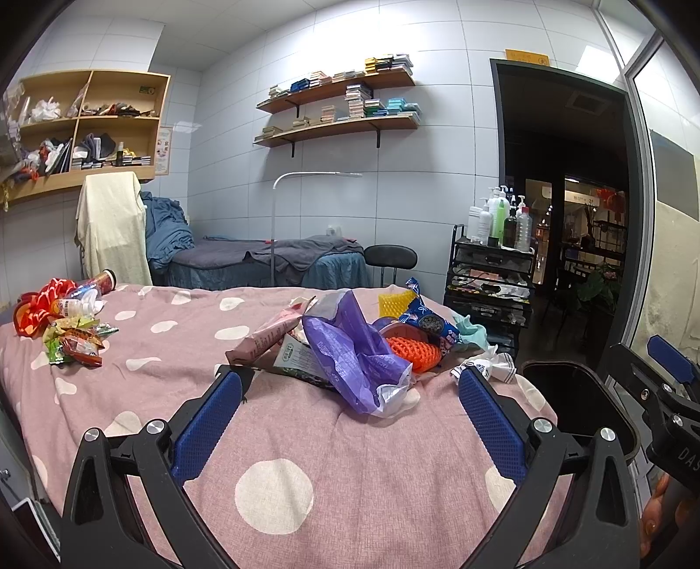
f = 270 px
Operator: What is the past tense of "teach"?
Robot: The past tense of "teach" is "taught".
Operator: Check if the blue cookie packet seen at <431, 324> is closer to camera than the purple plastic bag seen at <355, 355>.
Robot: No
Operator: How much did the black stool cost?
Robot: Can't tell from the photo
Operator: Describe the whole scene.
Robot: A robot's grippers reach over a pink cloth with white spots, where wrappers and bags lie in piles. Behind it is a tiled room with wall shelves, a bed with dark covers and a black stool. A rack of bottles stands beside an open doorway on the right.
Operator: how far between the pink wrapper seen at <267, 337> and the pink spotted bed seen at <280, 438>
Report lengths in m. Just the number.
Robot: 0.12
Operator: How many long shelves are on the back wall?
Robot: Two shelves
